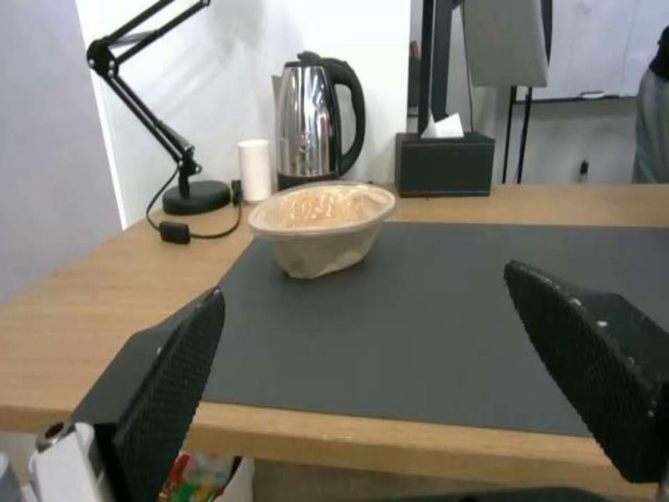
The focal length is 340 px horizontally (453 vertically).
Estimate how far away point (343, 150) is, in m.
0.827
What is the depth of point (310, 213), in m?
0.506
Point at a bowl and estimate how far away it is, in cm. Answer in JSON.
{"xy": [338, 231], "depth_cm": 38.0}
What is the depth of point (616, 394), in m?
0.076
